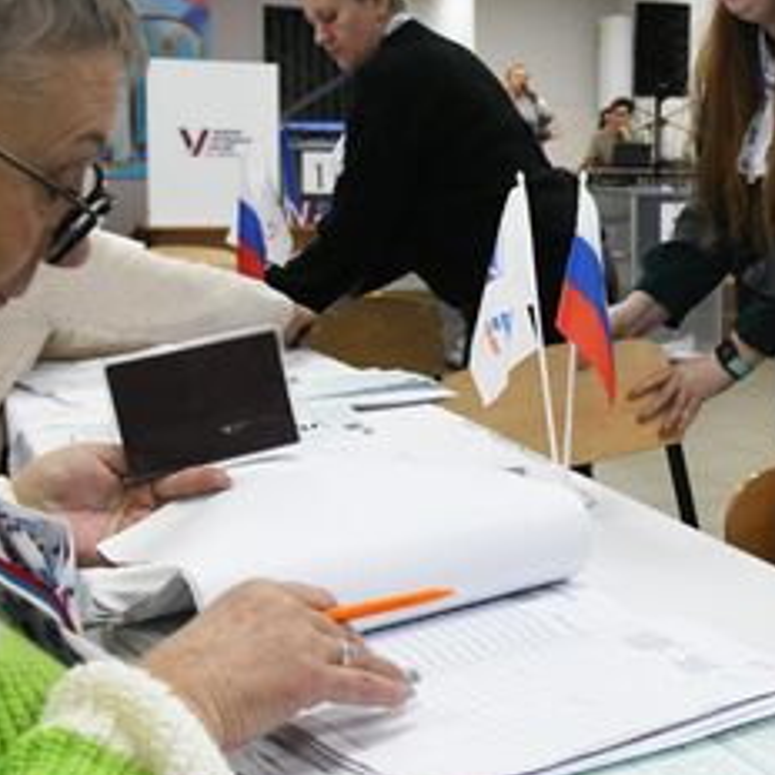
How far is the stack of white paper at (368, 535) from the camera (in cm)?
99.4
